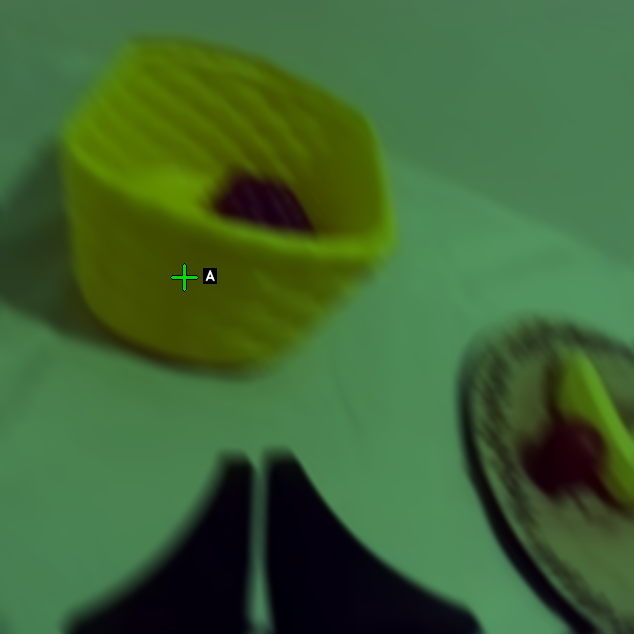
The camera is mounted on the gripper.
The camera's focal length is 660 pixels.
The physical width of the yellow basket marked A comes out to 17.2 cm.
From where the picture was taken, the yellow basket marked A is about 32.8 cm away.
